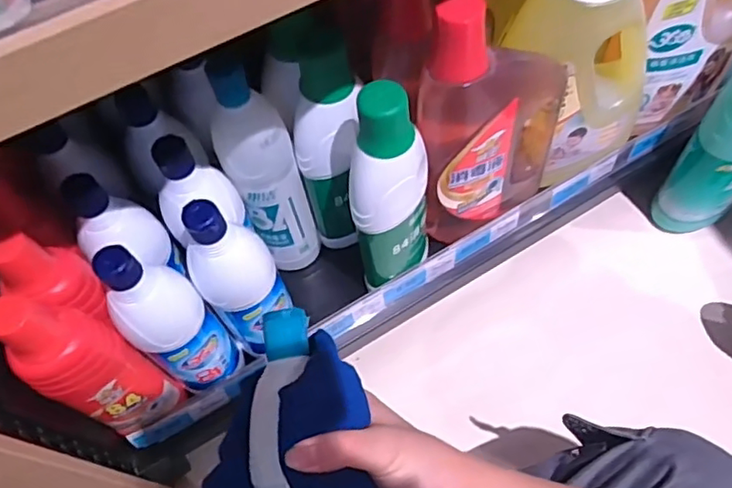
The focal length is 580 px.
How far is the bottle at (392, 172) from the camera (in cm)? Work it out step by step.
Opposite edges: (388, 80), (387, 282)
Actual size ≈ 18.3 cm
Size in the image = √((388 − 387)² + (282 − 80)²) = 202 px
Depth = focal length × actual size / size in the image = 580 × 18.3 / 202 = 52.5 cm
